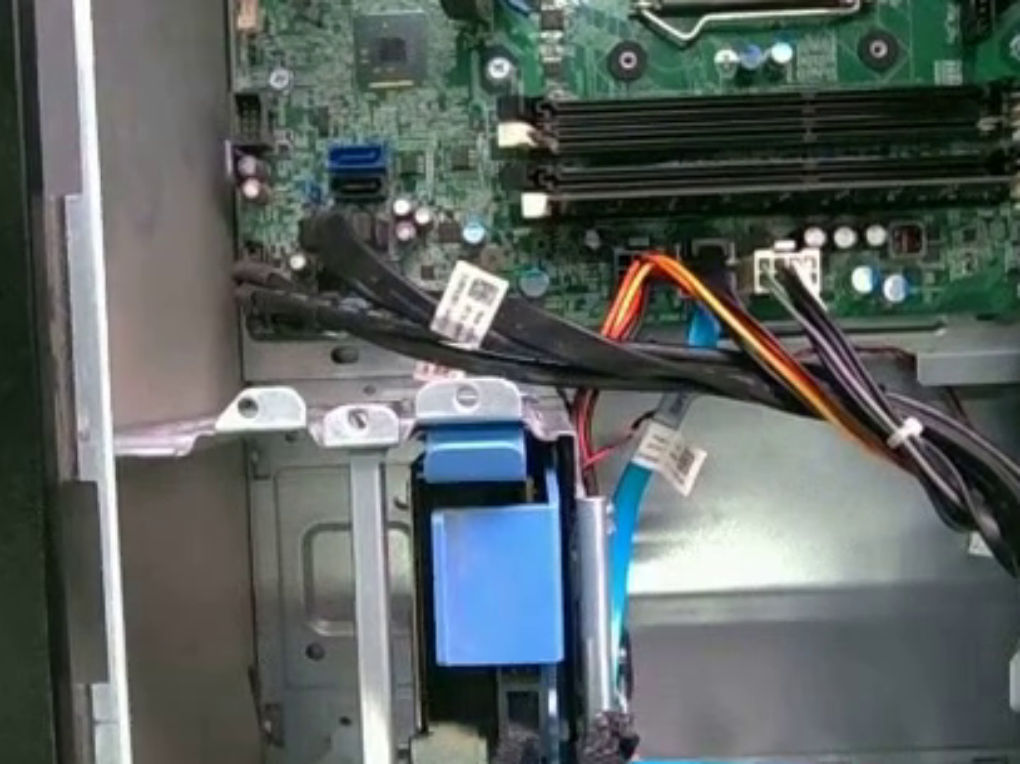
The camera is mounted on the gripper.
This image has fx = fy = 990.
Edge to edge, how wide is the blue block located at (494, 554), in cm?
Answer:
2.1
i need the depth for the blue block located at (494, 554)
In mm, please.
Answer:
163
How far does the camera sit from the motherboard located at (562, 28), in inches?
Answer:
11.7
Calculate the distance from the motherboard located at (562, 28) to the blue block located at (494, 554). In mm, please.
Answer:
192
